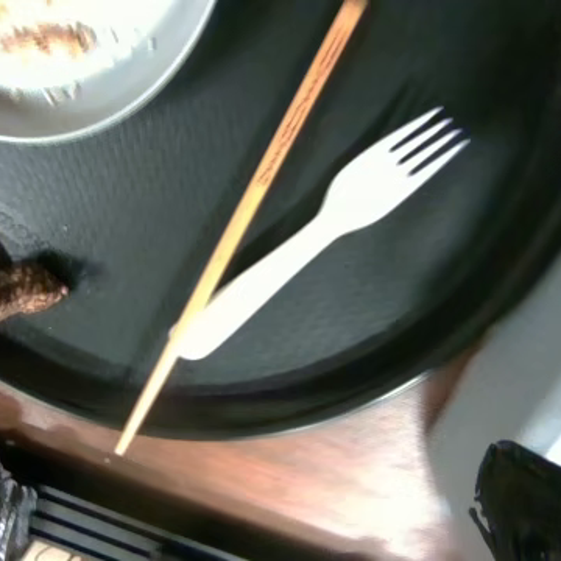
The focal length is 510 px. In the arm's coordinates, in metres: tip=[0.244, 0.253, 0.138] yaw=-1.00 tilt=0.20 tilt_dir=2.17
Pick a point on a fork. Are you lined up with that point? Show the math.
Fork: at (382, 176)
Spot straight below the gripper: (306, 230)
Error right in the picture ≈ 0.029 m
Error up in the picture ≈ 0.024 m
Picture right, in the arm's axes = (cos(yaw), sin(yaw)) = (cos(-1.00), sin(-1.00)) = (0.540, -0.841)
Picture up, in the arm's axes = (-sin(yaw), cos(yaw)) = (0.841, 0.540)
Move = error right · picture right + error up · picture up = 0.029 · (0.540, -0.841) + 0.024 · (0.841, 0.540) = (0.036, -0.011) m
Target = tip + move = (0.244, 0.253) + (0.036, -0.011) = (0.280, 0.242) m
Length of the move = √(0.036² + (-0.011)²) = 0.038 m
Lined up (within 0.02 m)? 0.038 ≥ 0.02, so no
